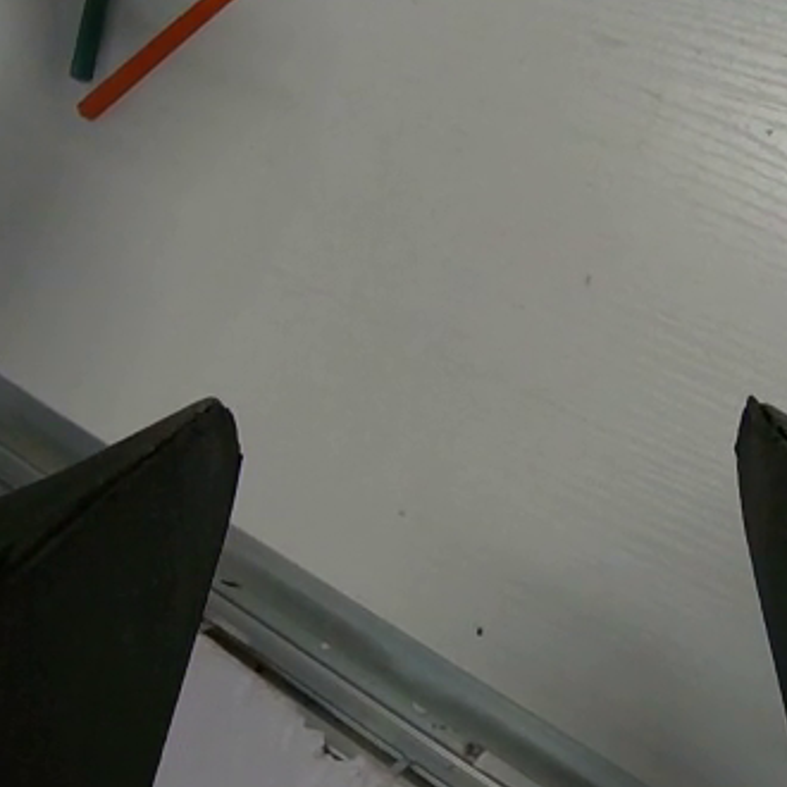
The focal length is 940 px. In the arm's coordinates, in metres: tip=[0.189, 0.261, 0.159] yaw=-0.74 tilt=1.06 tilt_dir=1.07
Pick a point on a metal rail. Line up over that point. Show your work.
Metal rail: pixel (382, 654)
Going straight down, the gripper lands at: (700, 434)
Error right in the image ≈ -0.113 m
Error up in the image ≈ -0.076 m
Image right, in the arm's axes = (cos(yaw), sin(yaw)) = (cos(-0.74), sin(-0.74)) = (0.738, -0.674)
Image up, in the arm's axes = (-sin(yaw), cos(yaw)) = (0.674, 0.738)
Move = error right × image right + error up × image up = -0.113 × (0.738, -0.674) + (-0.076) × (0.674, 0.738) = (-0.135, 0.020) m
New position = tip + move = (0.189, 0.261) + (-0.135, 0.020) = (0.054, 0.281) m
Length of the move = √((-0.135)² + 0.020²) = 0.136 m
Lined up before the move (within 0.02 m)? 0.136 ≥ 0.02, so no
